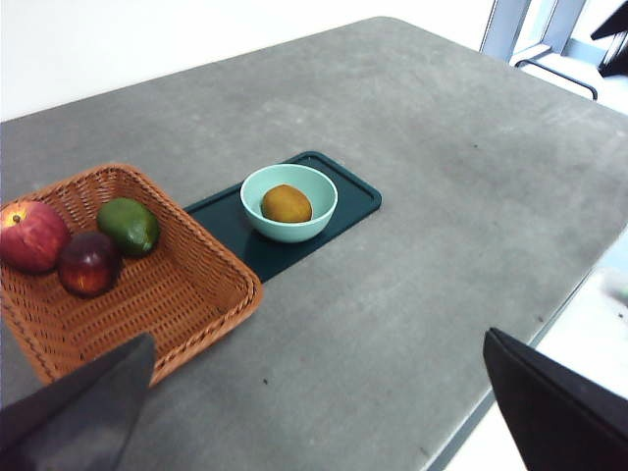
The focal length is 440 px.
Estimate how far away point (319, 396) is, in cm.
42.8
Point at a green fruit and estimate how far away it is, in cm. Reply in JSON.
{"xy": [129, 224], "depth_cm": 48.9}
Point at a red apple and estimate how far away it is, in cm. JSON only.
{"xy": [31, 236], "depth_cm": 45.1}
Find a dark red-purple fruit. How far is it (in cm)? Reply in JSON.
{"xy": [89, 263], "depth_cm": 44.6}
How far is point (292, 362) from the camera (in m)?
0.451
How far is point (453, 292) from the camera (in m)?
0.535
